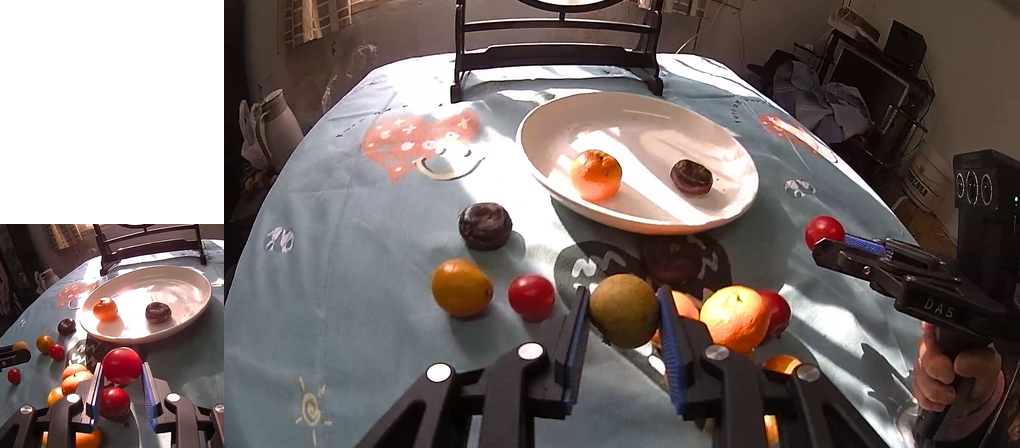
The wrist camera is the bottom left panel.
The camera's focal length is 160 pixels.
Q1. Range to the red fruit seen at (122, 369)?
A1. about 10.9 cm

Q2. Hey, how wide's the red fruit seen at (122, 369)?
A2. about 2.8 cm

